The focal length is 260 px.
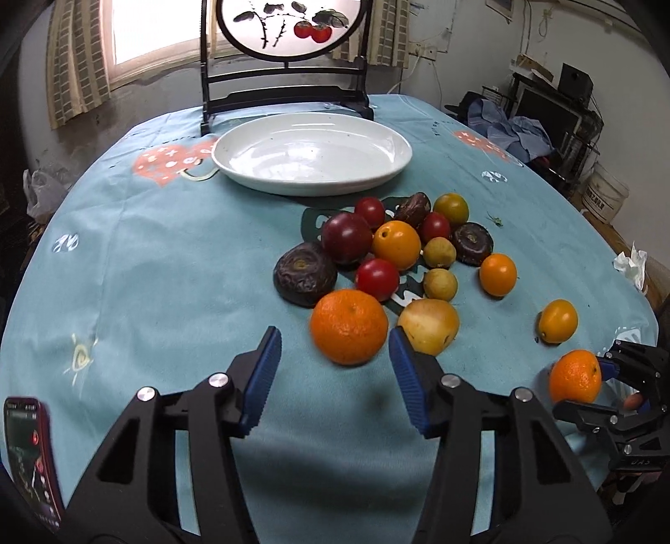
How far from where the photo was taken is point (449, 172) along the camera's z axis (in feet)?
1.12

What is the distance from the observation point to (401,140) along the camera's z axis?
0.32 meters

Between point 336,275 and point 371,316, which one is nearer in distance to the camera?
point 371,316

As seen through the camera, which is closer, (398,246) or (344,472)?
(344,472)

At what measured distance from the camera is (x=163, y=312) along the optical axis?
0.15 meters

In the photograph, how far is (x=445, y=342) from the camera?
0.455 feet

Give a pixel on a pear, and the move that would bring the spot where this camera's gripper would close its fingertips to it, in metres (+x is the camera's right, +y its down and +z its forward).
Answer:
(429,324), offset (0.053, -0.002, 0.005)

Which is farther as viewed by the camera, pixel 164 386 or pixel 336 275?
pixel 336 275

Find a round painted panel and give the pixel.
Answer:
(289, 25)

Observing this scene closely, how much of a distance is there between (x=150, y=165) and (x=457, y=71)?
155.3 centimetres

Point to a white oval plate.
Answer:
(235,165)

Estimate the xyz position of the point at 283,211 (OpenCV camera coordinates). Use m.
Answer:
(-0.049, -0.051, 0.237)

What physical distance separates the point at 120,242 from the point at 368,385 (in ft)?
0.84

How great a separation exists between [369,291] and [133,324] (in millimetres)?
176

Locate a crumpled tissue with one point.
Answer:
[632,263]

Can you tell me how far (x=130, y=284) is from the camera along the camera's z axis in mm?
164

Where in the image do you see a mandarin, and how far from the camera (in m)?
(349, 327), 0.132 m

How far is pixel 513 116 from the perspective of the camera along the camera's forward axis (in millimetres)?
1119

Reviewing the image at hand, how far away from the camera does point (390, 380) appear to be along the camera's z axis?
0.463 feet

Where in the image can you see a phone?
(31,456)

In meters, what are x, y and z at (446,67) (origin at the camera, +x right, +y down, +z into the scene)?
(0.617, -1.100, 1.014)

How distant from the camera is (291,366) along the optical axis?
0.14 m

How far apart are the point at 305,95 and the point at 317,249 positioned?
463mm
